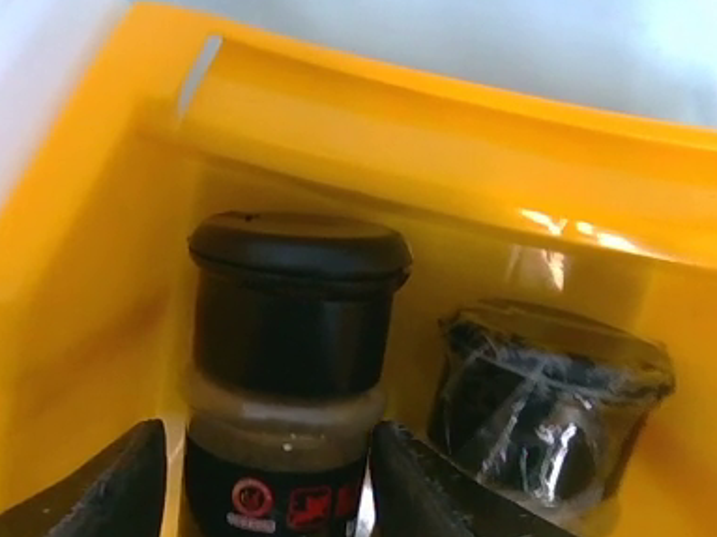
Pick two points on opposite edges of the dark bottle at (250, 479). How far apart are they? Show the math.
True size ≈ 3.3 cm
Edges: (184, 476), (359, 486)
Size in the image = sqrt((359 - 184)^2 + (486 - 476)^2) = 175 px
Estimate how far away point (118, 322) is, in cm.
13.9
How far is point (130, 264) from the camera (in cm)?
13.6
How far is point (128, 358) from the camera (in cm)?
14.9
